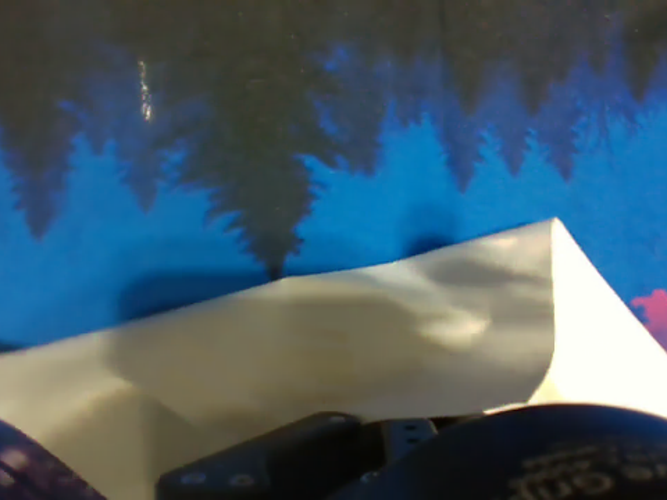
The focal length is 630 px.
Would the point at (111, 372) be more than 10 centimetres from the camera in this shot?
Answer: Yes
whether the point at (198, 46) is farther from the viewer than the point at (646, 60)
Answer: No
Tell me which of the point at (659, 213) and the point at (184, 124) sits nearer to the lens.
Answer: The point at (184, 124)
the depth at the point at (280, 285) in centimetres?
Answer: Roughly 25.0 centimetres
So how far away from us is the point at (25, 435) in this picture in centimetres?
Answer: Roughly 23.4 centimetres
